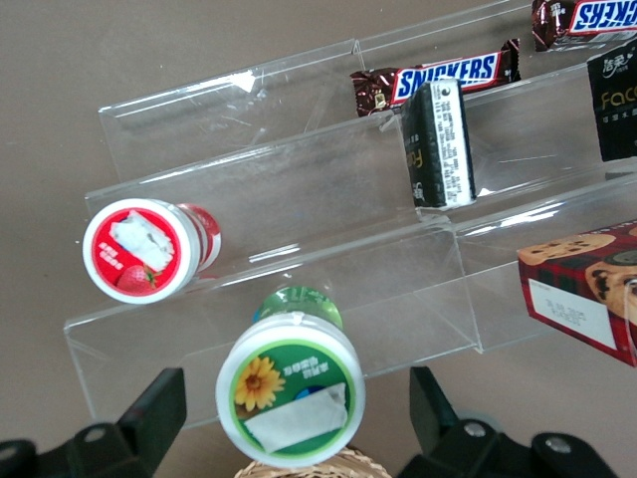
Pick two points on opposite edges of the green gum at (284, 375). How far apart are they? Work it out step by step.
Real size ≈ 5.5 cm
Opposite edges: (237, 341), (357, 427)
Size in pixels = √((357 − 237)² + (427 − 341)²) = 148 px
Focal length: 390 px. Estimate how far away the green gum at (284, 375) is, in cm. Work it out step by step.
Distance from the camera = focal length × real size ÷ size in pixels = 390 × 5.5 ÷ 148 = 14.5 cm
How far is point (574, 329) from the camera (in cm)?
18.0
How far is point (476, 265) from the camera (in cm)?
22.7
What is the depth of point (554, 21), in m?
0.317
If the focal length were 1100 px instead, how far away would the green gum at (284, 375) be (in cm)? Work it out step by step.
Distance from the camera = focal length × real size ÷ size in pixels = 1100 × 5.5 ÷ 148 = 40.9 cm
